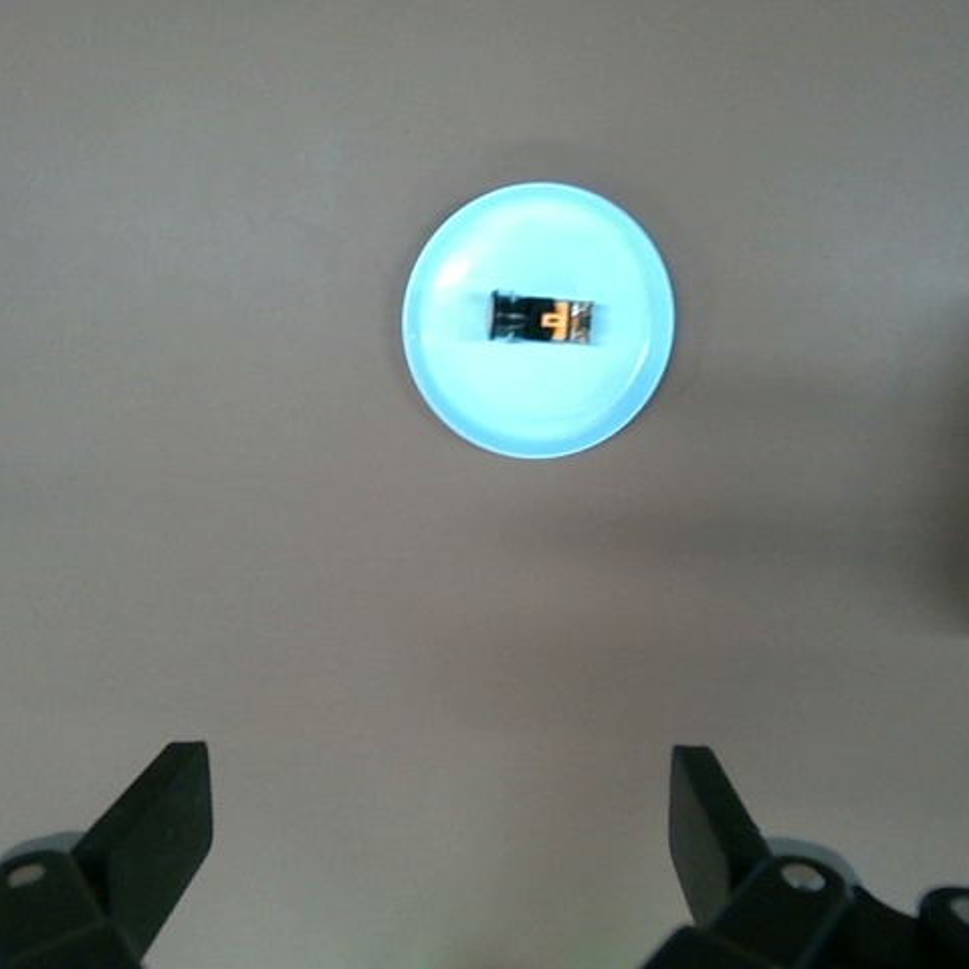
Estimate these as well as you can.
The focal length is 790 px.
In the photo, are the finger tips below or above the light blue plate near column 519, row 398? Below.
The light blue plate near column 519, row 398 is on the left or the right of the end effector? Right.
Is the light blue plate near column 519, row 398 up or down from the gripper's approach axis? Up.
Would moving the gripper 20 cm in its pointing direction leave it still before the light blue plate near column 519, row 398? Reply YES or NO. YES.
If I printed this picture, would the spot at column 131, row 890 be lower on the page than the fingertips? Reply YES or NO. YES.
